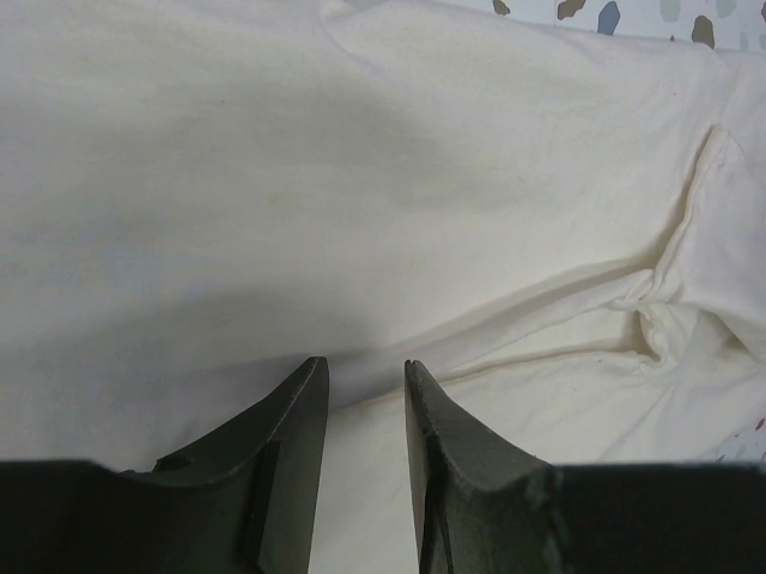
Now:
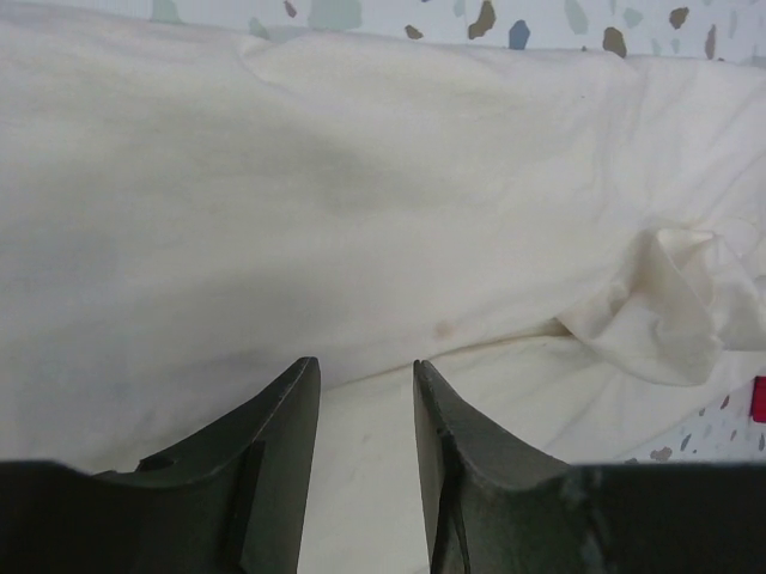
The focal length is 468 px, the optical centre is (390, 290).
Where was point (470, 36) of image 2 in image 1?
[559, 16]
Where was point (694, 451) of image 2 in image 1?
hidden
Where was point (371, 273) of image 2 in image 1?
[435, 276]
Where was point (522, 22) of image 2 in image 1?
[613, 4]
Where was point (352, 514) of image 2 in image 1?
[393, 535]
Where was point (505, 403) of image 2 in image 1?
[556, 421]
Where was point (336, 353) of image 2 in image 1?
[392, 363]
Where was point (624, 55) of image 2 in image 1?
[713, 49]
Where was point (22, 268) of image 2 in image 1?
[59, 256]
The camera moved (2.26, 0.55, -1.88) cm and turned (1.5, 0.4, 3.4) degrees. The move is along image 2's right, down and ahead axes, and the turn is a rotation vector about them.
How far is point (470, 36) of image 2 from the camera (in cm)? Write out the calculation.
In image 1: (559, 16)
Lens distortion: small
Corrected for the turn = (559, 16) rotated by (-1.5, -0.4, -3.4) degrees = (537, 24)
Disparity in x = 537 - 470 = 67 px
Pixels from centre = 537 - 390 = 147 px
Depth = (focal length · move right - pixels from centre · move ahead) / disparity = (468 · 2.26 - 147 · (-1.88)) / 67 = (1057.68 - (-276.36)) / 67 = 1334.04 / 67 = 19.9 cm
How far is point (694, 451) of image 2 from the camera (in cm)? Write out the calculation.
In image 1: hidden, so can't triangulate
Depth by eye ≈ 37.5 cm
